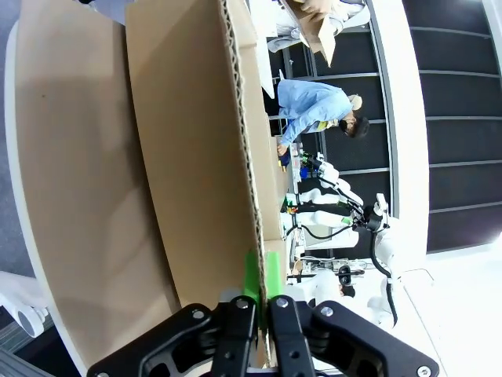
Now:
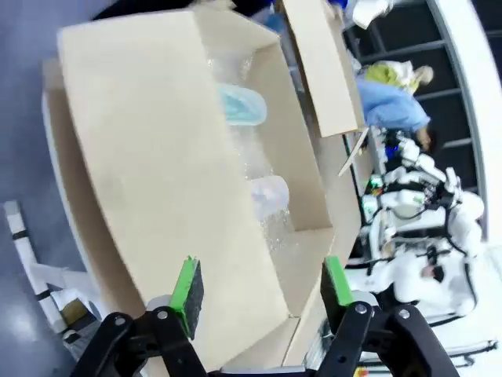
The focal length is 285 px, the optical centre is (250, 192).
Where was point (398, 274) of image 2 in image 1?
[318, 291]
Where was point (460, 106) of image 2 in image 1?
[383, 135]
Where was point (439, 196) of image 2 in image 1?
[367, 219]
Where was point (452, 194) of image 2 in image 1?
[381, 218]
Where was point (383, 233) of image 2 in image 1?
[294, 251]
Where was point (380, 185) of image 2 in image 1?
[294, 204]
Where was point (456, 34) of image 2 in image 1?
[392, 69]
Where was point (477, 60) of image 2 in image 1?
[407, 96]
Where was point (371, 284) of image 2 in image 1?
hidden
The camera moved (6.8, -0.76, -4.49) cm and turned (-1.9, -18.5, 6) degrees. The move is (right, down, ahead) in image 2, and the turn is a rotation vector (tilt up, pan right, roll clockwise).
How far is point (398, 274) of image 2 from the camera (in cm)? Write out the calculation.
Same point in image 1: (318, 291)
Lens distortion: too large to triangulate
Depth ≈ 106.4 cm
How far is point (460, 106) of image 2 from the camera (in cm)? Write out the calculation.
Same point in image 1: (383, 135)
Lens distortion: too large to triangulate
Depth ≈ 365.2 cm
